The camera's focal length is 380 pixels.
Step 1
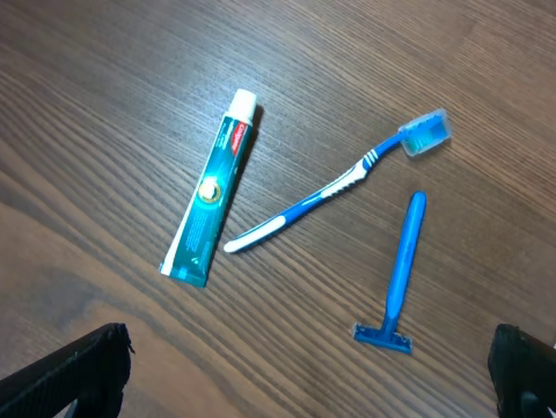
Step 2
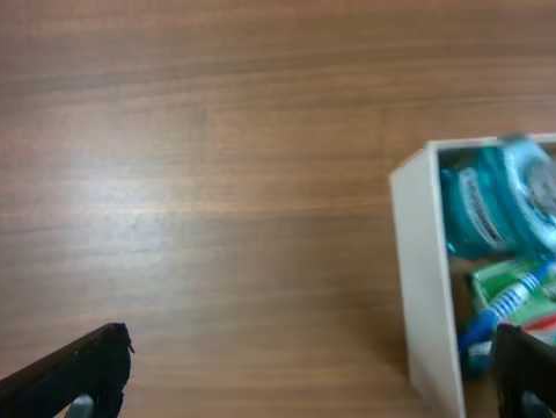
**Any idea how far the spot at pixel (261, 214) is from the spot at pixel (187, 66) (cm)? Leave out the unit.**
16

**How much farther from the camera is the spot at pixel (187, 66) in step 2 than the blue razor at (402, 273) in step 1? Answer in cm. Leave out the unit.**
11

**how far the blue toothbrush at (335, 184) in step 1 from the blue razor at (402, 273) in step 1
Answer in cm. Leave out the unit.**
8

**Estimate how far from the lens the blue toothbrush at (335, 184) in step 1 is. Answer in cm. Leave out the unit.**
27

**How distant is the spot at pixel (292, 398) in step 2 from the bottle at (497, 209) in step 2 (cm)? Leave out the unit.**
23

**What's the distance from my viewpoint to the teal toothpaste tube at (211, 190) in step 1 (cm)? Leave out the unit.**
27

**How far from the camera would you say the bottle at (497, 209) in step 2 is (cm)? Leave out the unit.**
22

